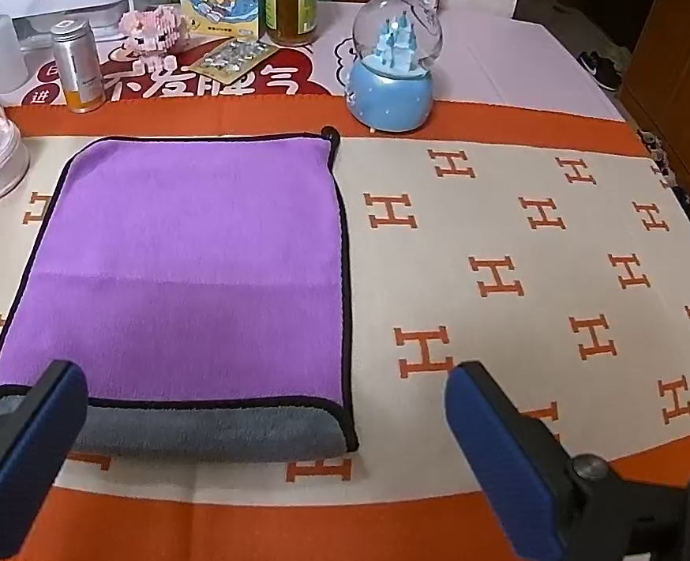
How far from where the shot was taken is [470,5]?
0.772 metres

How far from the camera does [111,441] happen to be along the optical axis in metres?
0.297

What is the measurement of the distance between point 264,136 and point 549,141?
0.364 metres

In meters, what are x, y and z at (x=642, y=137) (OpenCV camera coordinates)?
(1.455, -0.619, 1.928)

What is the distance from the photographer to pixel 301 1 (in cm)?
56.2

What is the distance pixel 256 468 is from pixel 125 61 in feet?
1.848

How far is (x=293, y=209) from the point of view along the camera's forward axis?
446mm

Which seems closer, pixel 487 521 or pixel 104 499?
pixel 104 499

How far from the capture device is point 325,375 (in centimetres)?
36.4

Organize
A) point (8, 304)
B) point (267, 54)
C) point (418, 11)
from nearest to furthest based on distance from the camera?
point (8, 304)
point (418, 11)
point (267, 54)

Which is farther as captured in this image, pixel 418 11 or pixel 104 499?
pixel 418 11

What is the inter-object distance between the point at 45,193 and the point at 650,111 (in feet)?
7.856

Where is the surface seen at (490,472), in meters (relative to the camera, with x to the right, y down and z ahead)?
(0.034, 0.044, 0.102)

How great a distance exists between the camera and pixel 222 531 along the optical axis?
29.2 centimetres

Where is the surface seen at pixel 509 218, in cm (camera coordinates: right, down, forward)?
(17.4, -6.1, 48.3)

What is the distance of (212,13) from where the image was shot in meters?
0.595

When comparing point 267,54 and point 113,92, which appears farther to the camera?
point 267,54

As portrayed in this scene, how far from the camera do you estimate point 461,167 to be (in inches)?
20.34

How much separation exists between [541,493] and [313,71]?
0.607 m

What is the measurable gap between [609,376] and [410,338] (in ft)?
0.648

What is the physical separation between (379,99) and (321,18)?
30.2cm

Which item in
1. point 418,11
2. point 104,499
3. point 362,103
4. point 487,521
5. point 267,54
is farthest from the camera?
point 267,54

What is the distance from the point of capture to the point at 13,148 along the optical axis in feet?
1.333
